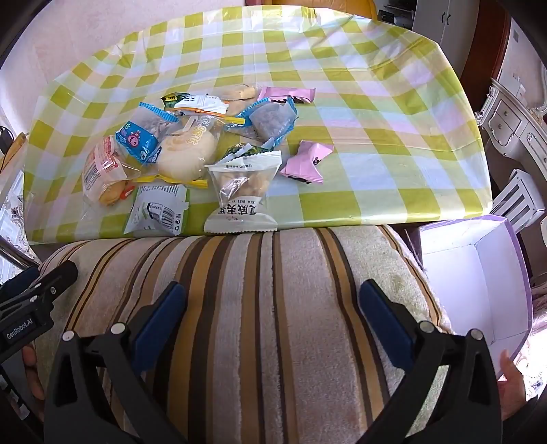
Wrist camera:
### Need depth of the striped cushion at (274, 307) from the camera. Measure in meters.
0.100 meters

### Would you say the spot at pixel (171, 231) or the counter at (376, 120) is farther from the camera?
the counter at (376, 120)

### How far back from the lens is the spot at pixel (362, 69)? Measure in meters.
0.336 meters

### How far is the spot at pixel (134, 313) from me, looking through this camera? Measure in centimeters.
9.3 centimeters

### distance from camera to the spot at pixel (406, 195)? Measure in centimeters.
19.5 centimeters

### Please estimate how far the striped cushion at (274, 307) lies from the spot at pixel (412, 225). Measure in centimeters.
18.7 centimeters

